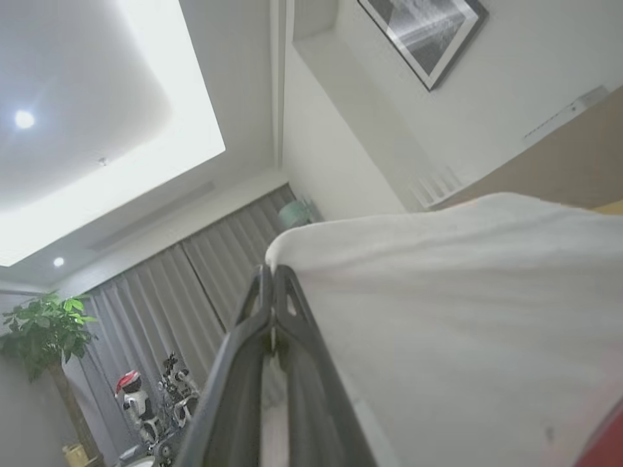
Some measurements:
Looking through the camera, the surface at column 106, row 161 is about 2.26 meters away.
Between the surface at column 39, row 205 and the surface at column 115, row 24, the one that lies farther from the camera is the surface at column 39, row 205.
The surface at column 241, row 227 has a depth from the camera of 3.65 meters.
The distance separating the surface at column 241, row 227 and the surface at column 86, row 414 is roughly 2.44 meters.
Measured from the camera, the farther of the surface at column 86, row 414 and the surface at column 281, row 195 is the surface at column 281, row 195.
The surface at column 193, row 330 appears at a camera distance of 3.28 meters.
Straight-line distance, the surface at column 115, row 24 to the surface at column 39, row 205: 1.60 meters.
